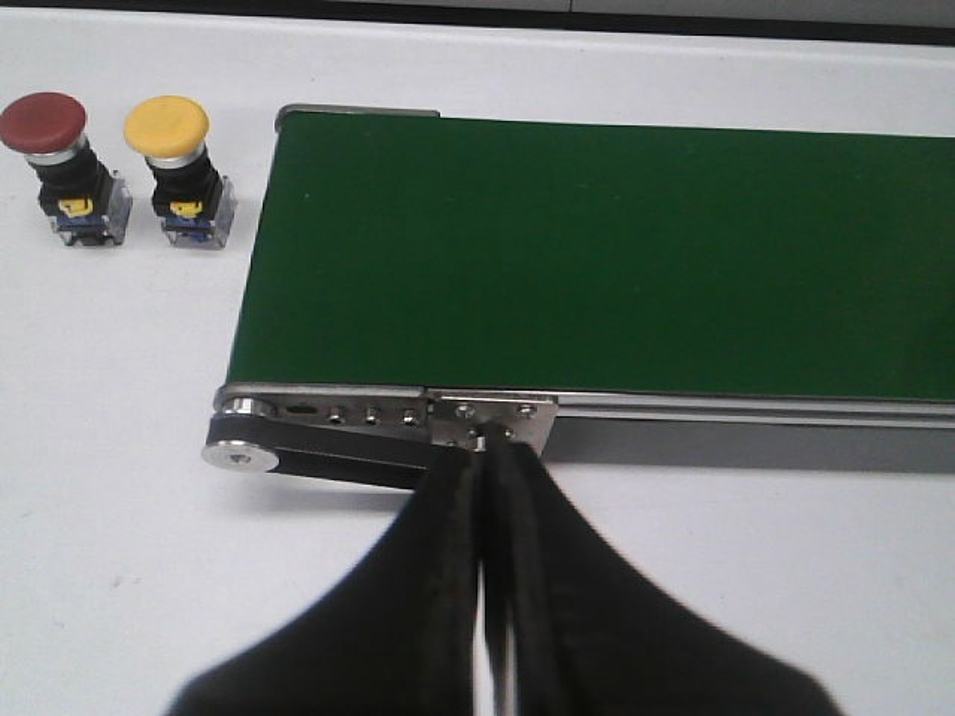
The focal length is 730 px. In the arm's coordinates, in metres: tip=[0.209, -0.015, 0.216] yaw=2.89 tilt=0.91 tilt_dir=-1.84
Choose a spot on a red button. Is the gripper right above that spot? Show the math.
Red button: at (41, 123)
Where the gripper would land: (445, 688)
Gap right in the image ≈ -0.195 m
Gap up in the image ≈ 0.224 m
Image right, in the arm's axes = (cos(yaw), sin(yaw)) = (cos(2.89), sin(2.89)) = (-0.969, 0.249)
Image up, in the arm's axes = (-sin(yaw), cos(yaw)) = (-0.249, -0.969)
Move = gap right × image right + gap up × image up = -0.195 × (-0.969, 0.249) + 0.224 × (-0.249, -0.969) = (0.133, -0.266) m
Goal = tip + move = (0.209, -0.015) + (0.133, -0.266) = (0.342, -0.281) m
Distance to move = √(0.133² + (-0.266)²) = 0.297 m
Lined up (within 0.02 m)? 0.297 ≥ 0.02, so no
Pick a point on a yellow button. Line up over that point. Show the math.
Yellow button: at (167, 127)
Where the gripper would land: (445, 688)
Gap right in the image ≈ -0.138 m
Gap up in the image ≈ 0.225 m
Image right, in the arm's axes = (cos(yaw), sin(yaw)) = (cos(2.89), sin(2.89)) = (-0.969, 0.249)
Image up, in the arm's axes = (-sin(yaw), cos(yaw)) = (-0.249, -0.969)
Move = gap right × image right + gap up × image up = -0.138 × (-0.969, 0.249) + 0.225 × (-0.249, -0.969) = (0.078, -0.252) m
Goal = tip + move = (0.209, -0.015) + (0.078, -0.252) = (0.287, -0.267) m
Distance to move = √(0.078² + (-0.252)²) = 0.264 m
Lined up to begin with (within 0.02 m)? 0.264 ≥ 0.02, so no
